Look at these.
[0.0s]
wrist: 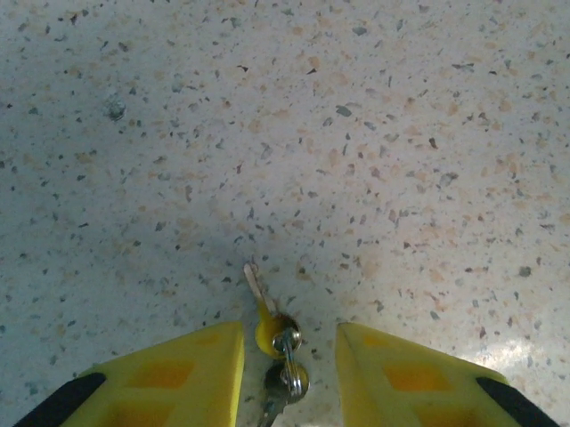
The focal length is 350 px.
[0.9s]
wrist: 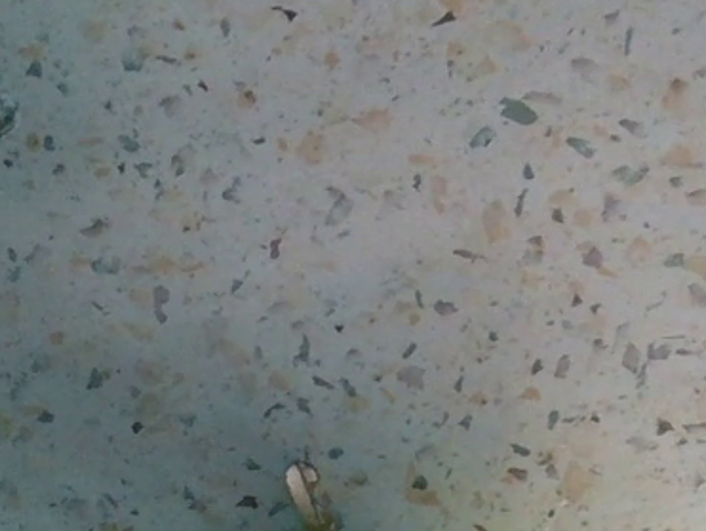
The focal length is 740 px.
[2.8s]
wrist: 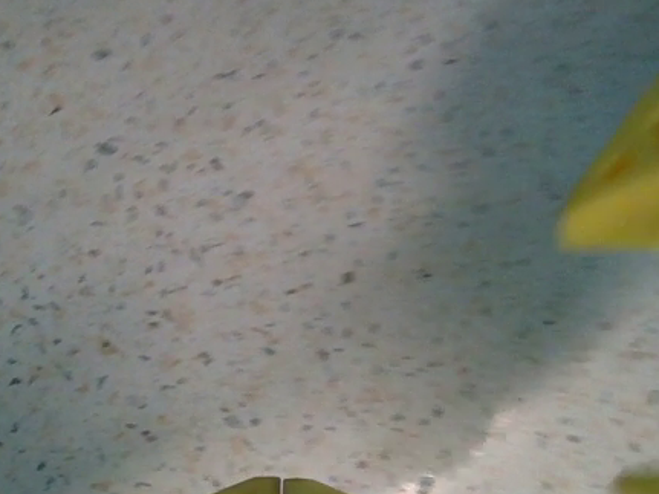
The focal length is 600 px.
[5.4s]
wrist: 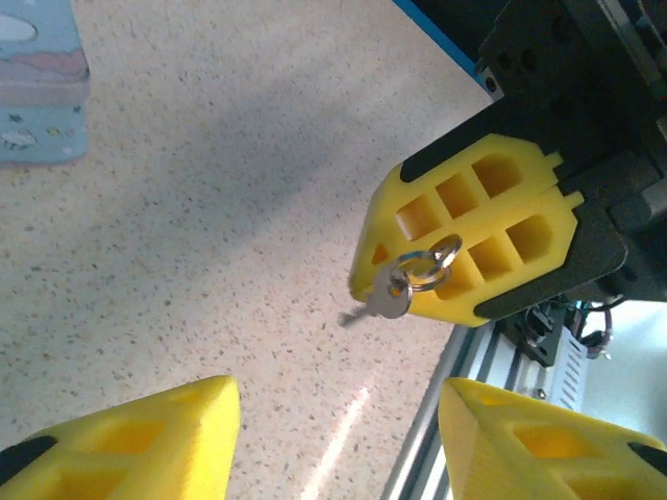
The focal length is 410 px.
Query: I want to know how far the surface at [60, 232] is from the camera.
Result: roughly 246 mm
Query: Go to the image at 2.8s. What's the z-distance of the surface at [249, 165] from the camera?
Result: roughly 167 mm
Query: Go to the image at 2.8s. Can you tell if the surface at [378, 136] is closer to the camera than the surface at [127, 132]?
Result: no
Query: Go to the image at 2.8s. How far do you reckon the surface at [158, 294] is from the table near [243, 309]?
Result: roughly 23 mm
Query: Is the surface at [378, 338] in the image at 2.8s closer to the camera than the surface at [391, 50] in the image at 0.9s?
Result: no
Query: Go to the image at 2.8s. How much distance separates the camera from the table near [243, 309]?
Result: roughly 159 mm
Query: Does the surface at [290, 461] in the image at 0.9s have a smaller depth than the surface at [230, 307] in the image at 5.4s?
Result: yes
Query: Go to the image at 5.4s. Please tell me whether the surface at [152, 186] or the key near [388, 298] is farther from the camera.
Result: the surface at [152, 186]
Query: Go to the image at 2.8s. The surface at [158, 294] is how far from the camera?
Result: roughly 152 mm
